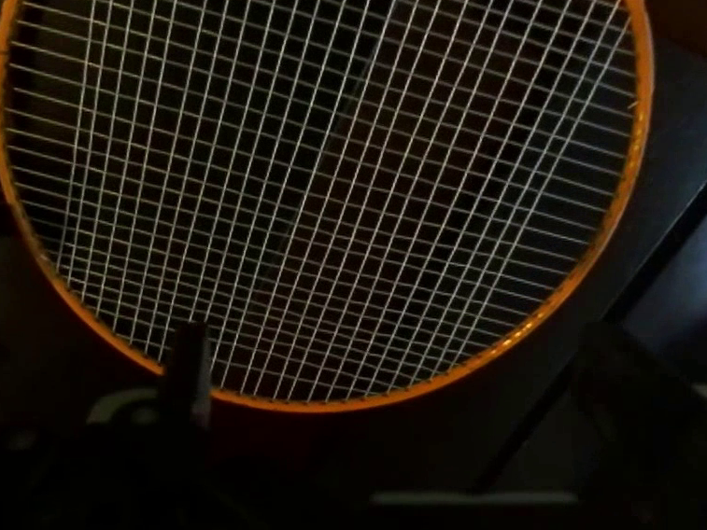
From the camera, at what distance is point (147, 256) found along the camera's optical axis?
35.6 centimetres

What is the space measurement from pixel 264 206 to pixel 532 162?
130 mm

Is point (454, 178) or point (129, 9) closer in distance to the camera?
point (129, 9)

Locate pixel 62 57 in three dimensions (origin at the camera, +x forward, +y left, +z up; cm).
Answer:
(29.8, 13.2, 9.5)

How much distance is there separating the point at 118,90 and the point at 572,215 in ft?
0.744

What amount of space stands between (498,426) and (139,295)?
0.255 meters

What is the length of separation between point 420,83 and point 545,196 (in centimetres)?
8.4

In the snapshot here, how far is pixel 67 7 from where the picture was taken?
29.2cm

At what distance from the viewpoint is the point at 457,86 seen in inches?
12.33

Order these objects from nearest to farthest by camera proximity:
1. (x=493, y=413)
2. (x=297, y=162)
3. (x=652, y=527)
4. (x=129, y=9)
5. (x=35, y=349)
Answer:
1. (x=652, y=527)
2. (x=129, y=9)
3. (x=297, y=162)
4. (x=35, y=349)
5. (x=493, y=413)

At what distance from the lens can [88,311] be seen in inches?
14.24

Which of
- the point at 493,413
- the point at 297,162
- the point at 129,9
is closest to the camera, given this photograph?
the point at 129,9

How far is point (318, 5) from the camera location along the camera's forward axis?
0.984ft

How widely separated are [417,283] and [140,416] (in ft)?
0.876

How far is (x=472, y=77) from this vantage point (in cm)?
31.7

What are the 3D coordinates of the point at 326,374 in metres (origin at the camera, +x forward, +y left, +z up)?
(0.396, 0.016, -0.063)

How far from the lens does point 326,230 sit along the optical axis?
0.352m

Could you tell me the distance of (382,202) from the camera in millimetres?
345

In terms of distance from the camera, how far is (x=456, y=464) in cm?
48.8

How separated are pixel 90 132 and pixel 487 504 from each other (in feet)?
0.919

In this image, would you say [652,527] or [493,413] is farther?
[493,413]

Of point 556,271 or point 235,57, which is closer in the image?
point 235,57

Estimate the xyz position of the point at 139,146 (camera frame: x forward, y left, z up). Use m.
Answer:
(0.322, 0.104, 0.057)
